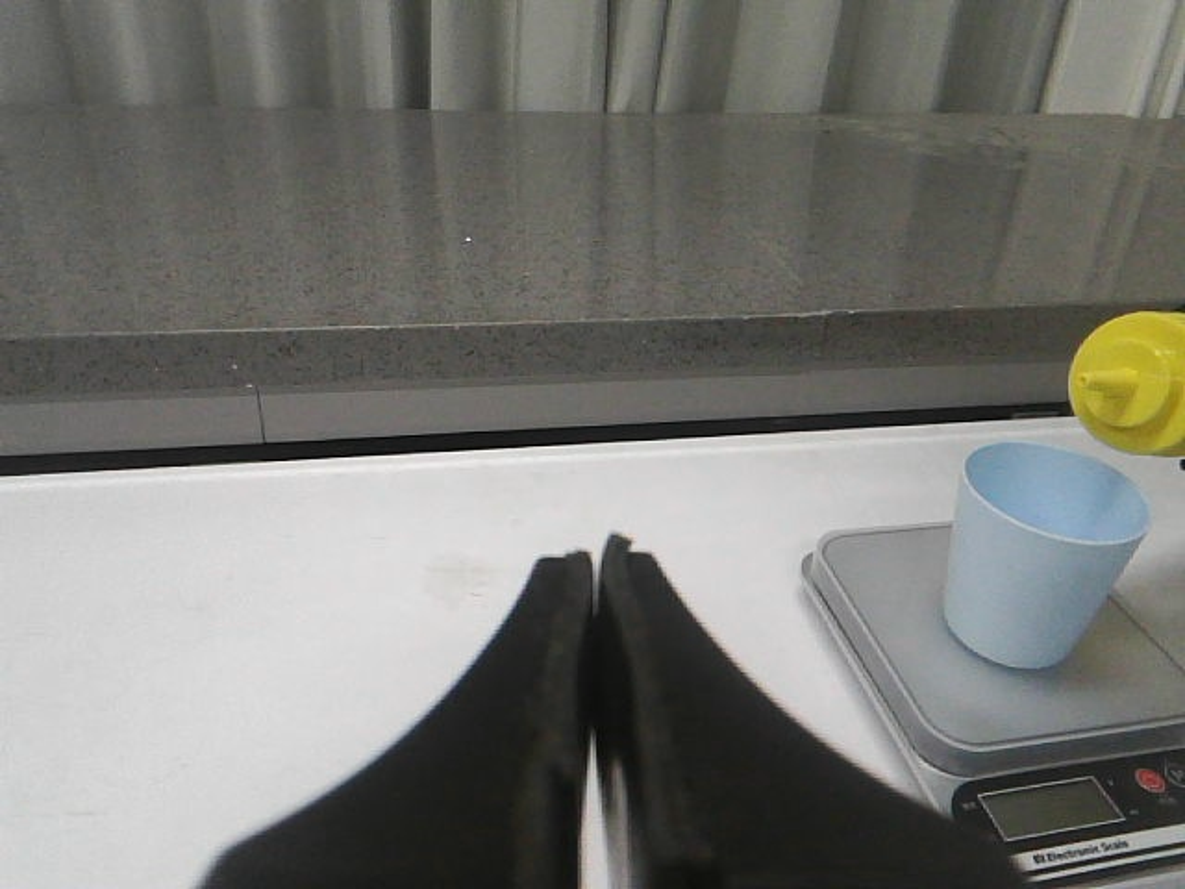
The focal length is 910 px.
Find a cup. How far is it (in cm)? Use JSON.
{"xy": [1056, 547], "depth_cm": 37.3}
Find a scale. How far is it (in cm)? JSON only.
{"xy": [1060, 760], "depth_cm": 38.6}
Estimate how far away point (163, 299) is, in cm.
58.5
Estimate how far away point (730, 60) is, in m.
1.185
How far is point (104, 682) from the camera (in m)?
0.434
